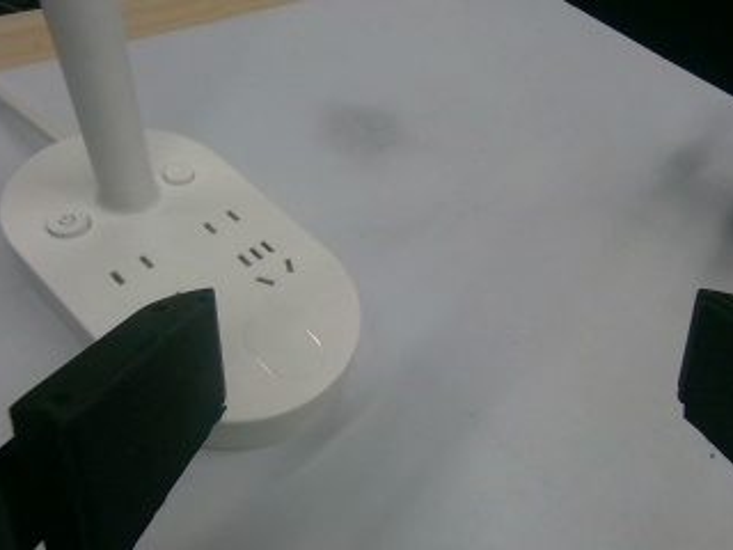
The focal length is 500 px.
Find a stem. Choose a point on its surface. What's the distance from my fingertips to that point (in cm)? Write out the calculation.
Where the fingertips would meet: at (448, 308), depth ~ 11.4 cm
Stem: at (104, 104), depth ~ 17.8 cm
Forward = object depth - fingertip depth = 17.8 - 11.4 = 6.4 cm
Right of the fingertips ~ -11.9 cm
Down from the fingertips ~ -6.9 cm
Straight-line distance = sqrt(forward**2 + right**2 + down**2) = sqrt(6.4**2 + (-11.9)**2 + (-6.9)**2) = 15.2 cm
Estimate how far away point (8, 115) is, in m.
0.28
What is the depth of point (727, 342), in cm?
7.9
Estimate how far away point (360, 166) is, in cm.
32.3
